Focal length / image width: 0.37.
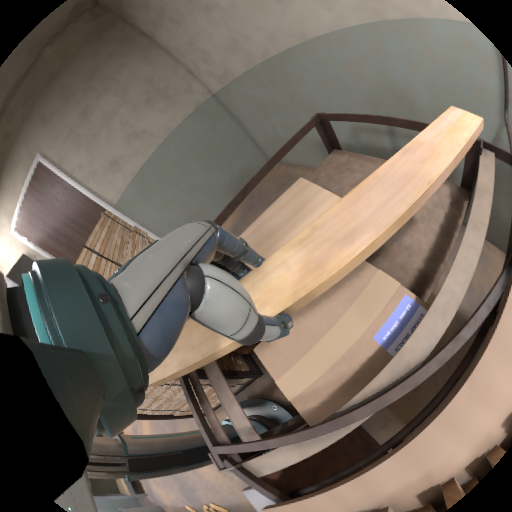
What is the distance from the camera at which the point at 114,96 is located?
908 mm

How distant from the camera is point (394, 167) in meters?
0.144

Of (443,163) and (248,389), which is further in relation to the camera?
(248,389)

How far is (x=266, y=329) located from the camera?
11.3 centimetres

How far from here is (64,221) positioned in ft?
3.828

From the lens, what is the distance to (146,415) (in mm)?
679

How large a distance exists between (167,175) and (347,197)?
1824 millimetres

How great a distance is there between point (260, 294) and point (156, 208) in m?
1.857

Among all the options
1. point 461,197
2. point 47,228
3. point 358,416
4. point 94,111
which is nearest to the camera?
point 358,416

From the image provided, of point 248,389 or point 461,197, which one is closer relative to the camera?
point 461,197

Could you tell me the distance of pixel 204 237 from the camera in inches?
4.11

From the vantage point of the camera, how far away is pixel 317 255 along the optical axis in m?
0.158

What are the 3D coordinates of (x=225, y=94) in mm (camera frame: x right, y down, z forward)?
(-271, -1435, 1266)

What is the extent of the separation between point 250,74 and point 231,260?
1391 millimetres

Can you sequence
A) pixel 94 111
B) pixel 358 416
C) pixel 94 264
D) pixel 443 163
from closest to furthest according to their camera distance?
pixel 443 163, pixel 358 416, pixel 94 264, pixel 94 111

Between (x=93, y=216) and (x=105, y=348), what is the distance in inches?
80.38

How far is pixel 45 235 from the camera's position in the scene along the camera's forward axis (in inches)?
42.17

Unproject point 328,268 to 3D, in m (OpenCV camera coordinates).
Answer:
(0.058, 0.010, 0.146)

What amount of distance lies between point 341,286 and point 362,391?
19.0 cm

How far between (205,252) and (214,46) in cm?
155.2

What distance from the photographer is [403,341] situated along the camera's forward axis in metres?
0.212

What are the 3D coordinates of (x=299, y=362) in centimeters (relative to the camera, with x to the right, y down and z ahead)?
(7.7, 18.9, 29.9)

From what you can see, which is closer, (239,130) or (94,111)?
(94,111)
